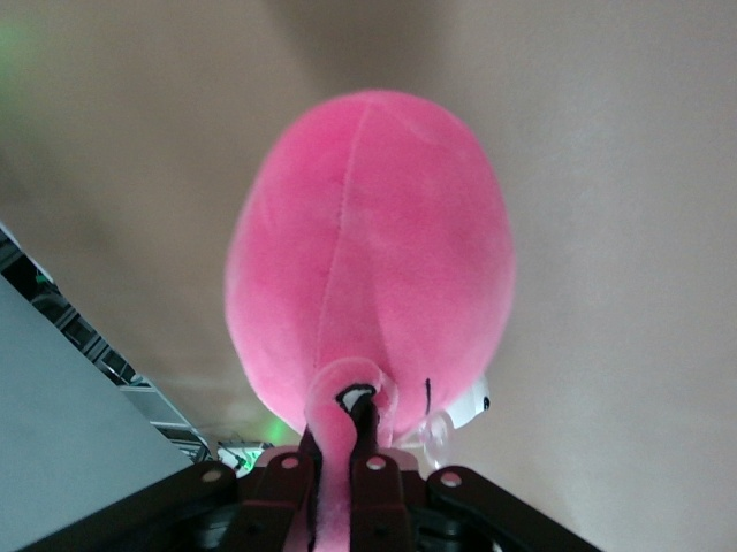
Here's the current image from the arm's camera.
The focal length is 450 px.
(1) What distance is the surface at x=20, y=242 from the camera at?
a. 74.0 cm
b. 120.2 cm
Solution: a. 74.0 cm
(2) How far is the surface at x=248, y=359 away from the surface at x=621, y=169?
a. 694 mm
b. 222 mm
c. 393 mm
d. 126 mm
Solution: c. 393 mm
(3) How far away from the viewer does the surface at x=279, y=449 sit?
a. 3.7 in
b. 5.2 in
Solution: b. 5.2 in
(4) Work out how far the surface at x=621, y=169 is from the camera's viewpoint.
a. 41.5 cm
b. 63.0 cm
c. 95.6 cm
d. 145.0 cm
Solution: a. 41.5 cm
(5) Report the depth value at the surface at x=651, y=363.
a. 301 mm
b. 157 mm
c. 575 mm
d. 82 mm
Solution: c. 575 mm
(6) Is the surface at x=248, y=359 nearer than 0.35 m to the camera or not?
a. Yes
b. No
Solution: a. Yes
